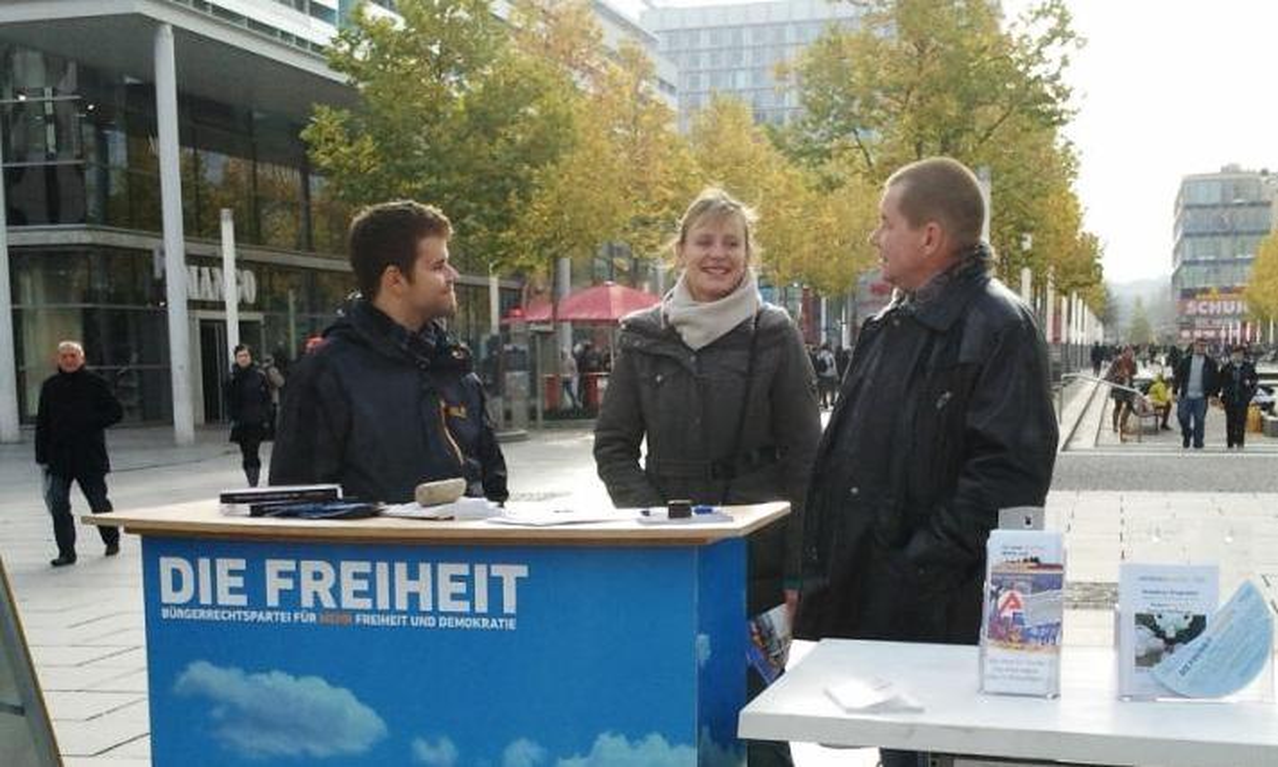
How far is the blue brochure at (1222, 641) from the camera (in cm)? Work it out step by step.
Endpoints: (1162, 689), (1263, 595)
Actual size ≈ 26.0 cm
Apparent size = sqrt((1263 - 1162)^2 + (689 - 595)^2) = 138 px
Focal length ≈ 1230 px
Depth = focal length * actual size / apparent size = 1230 * 26.0 / 138 = 231.7 cm
